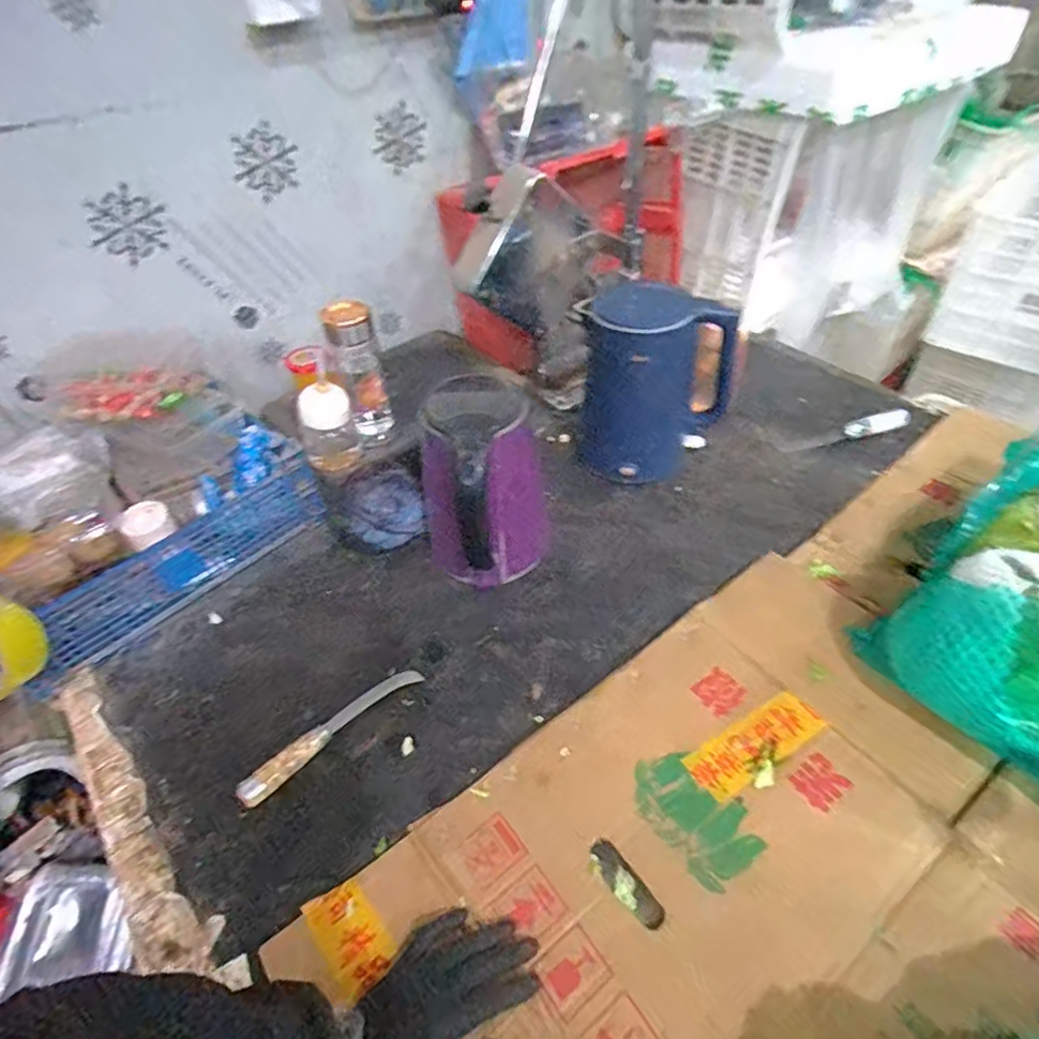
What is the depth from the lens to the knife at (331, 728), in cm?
63.3
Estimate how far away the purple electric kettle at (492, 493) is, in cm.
72.0
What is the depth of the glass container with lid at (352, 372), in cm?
83.1
